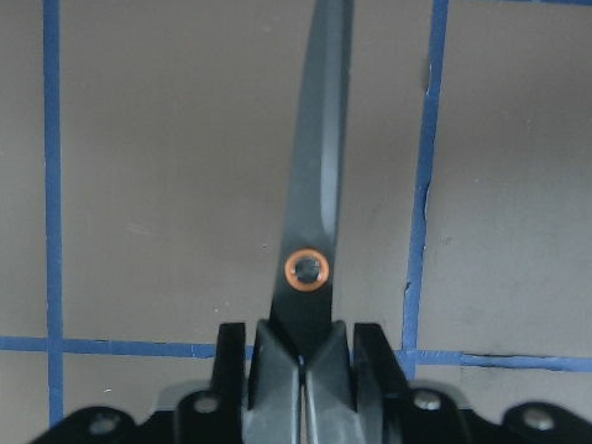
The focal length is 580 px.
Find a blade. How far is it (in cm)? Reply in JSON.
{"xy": [302, 304], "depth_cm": 14.0}
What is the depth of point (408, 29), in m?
0.36
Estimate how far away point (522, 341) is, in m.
0.39
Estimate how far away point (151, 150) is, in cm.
36.7
